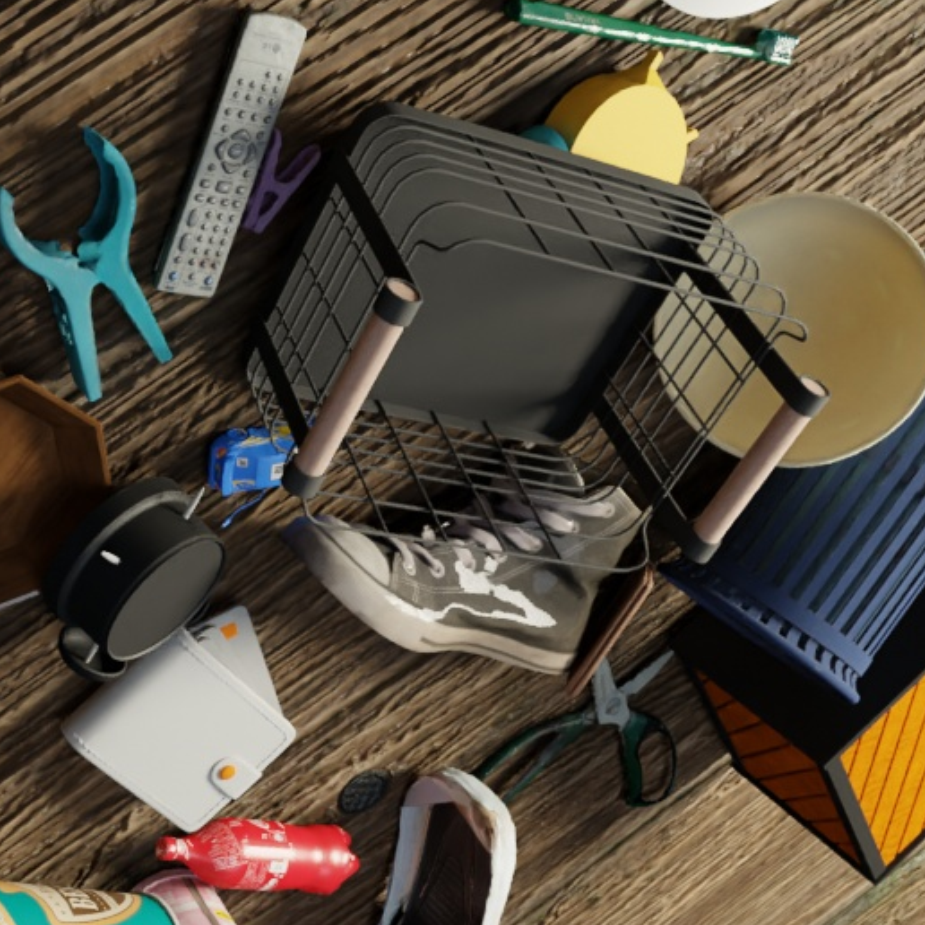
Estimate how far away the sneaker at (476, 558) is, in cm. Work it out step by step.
Opposite edges: (284, 534), (638, 534)
True size across the view: about 19.4 cm
Size in the image = 638 - 284 = 354 px
Focal length: about 1640 px
Depth = focal length * true size / size in the image = 1640 * 19.4 / 354 = 89.9 cm
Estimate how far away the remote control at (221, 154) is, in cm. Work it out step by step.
Opposite edges: (278, 15), (181, 295)
True size across the view: about 13.5 cm
Size in the image = sqrt((278 - 181)^2 + (295 - 15)^2) = 296 px
Depth = focal length * true size / size in the image = 1640 * 13.5 / 296 = 74.8 cm
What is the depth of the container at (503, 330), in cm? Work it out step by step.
Opposite edges: (287, 270), (803, 430)
True size across the view: about 25.6 cm
Size in the image = sqrt((803 - 287)^2 + (430 - 270)^2) = 540 px
Depth = focal length * true size / size in the image = 1640 * 25.6 / 540 = 77.7 cm
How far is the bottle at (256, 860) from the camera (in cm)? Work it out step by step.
Opposite edges: (155, 849), (359, 860)
True size across the view: about 12.4 cm
Size in the image = sqrt((359 - 155)^2 + (860 - 849)^2) = 204 px
Depth = focal length * true size / size in the image = 1640 * 12.4 / 204 = 99.7 cm
